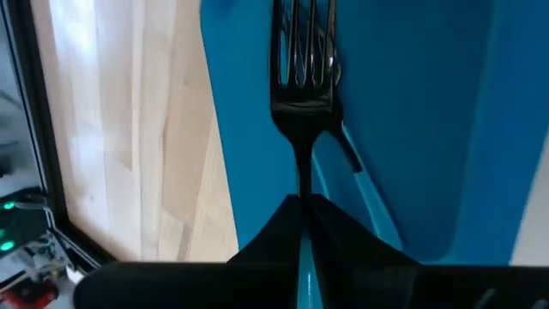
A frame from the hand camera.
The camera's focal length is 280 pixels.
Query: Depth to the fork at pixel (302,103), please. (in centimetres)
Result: 10.9
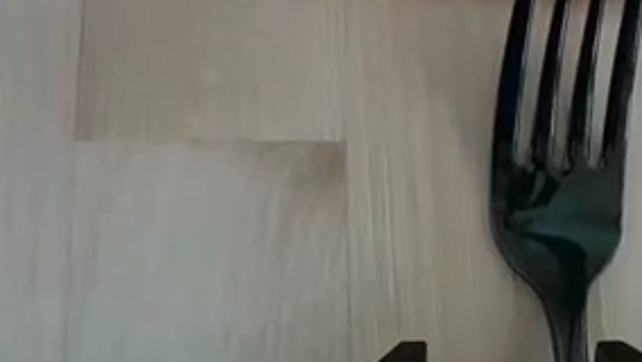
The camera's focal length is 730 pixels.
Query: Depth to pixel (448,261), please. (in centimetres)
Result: 13.0
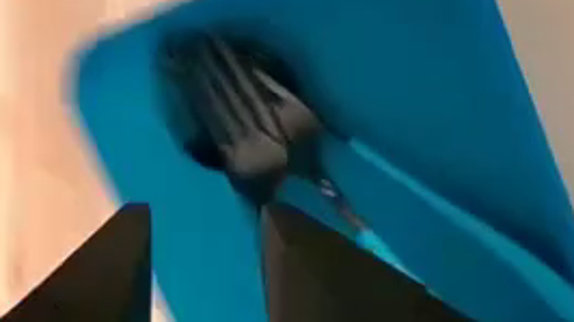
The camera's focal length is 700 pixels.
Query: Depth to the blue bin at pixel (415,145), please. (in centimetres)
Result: 25.7
